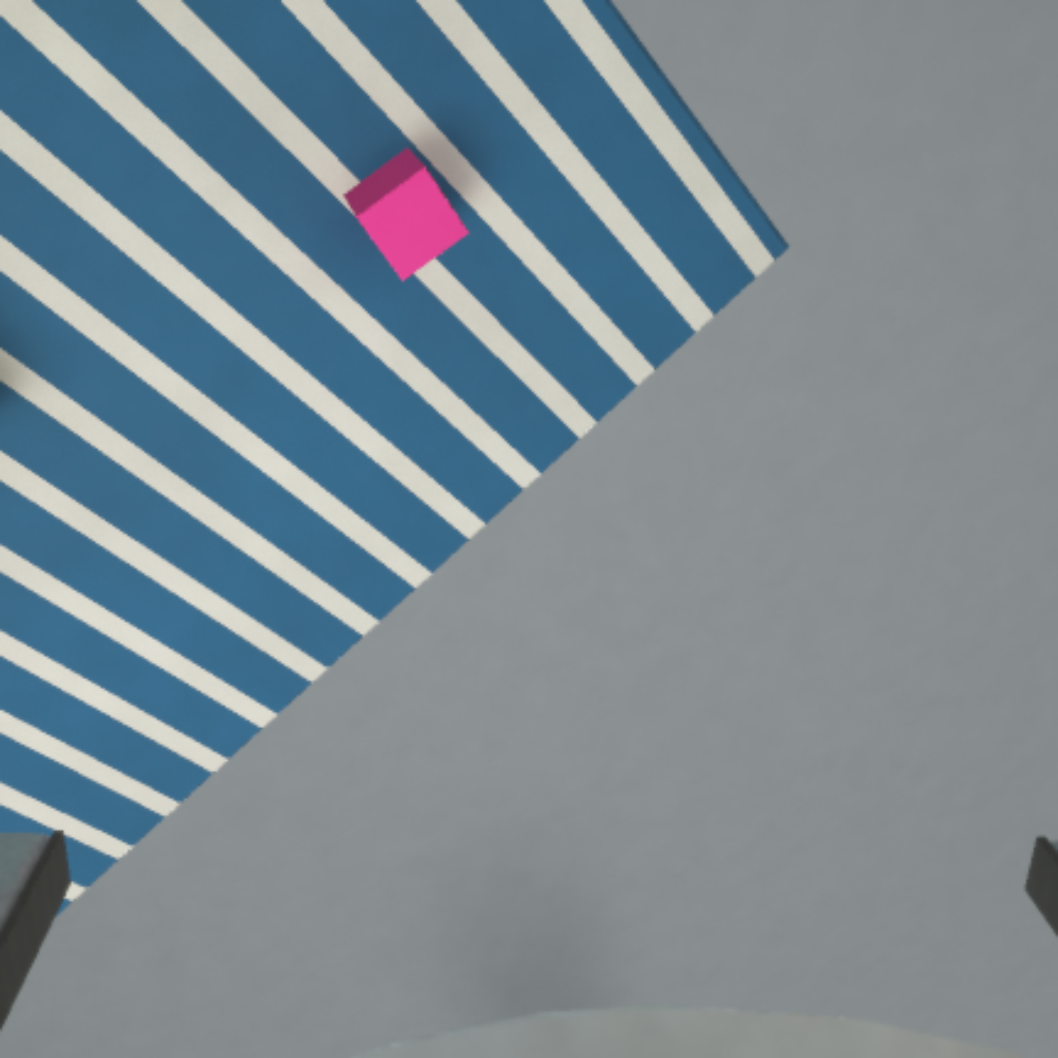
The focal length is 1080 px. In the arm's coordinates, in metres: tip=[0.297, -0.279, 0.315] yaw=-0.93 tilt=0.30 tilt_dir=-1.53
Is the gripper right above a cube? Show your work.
Cube: pixel (405, 214)
Where the gripper would land: (276, 196)
Offset right in the image ≈ 0.033 m
Offset up in the image ≈ -0.001 m
Image right, in the arm's axes = (cos(yaw), sin(yaw)) = (cos(-0.93), sin(-0.93)) = (0.598, -0.802)
Image up, in the arm's axes = (-sin(yaw), cos(yaw)) = (0.802, 0.598)
Move = offset right × image right + offset up × image up = 0.033 × (0.598, -0.802) + (-0.001) × (0.802, 0.598) = (0.019, -0.027) m
New position = tip + move = (0.297, -0.279) + (0.019, -0.027) = (0.316, -0.306) m
Distance to move = √(0.019² + (-0.027)²) = 0.033 m
Lined up (within 0.02 m)? 0.033 ≥ 0.02, so no
